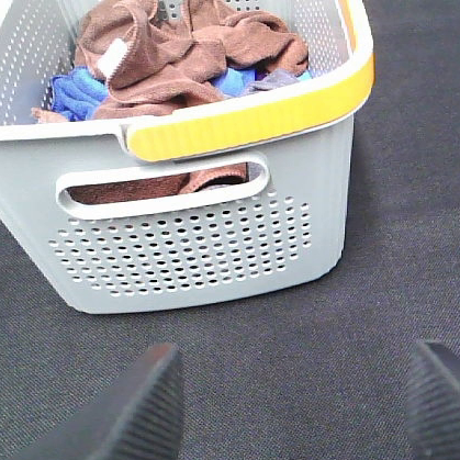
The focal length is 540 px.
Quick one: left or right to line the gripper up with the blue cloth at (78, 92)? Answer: left
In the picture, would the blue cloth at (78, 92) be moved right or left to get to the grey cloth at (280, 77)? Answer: right
